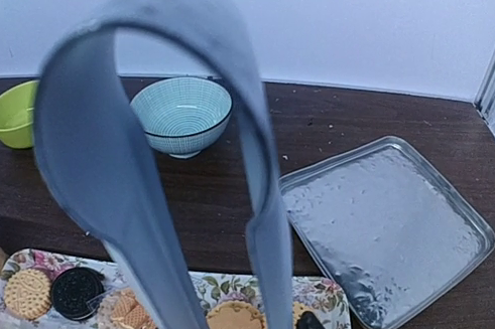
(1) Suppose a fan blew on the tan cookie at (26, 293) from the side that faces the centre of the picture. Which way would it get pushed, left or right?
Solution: Left
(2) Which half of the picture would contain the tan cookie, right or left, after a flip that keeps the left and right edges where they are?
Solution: Left
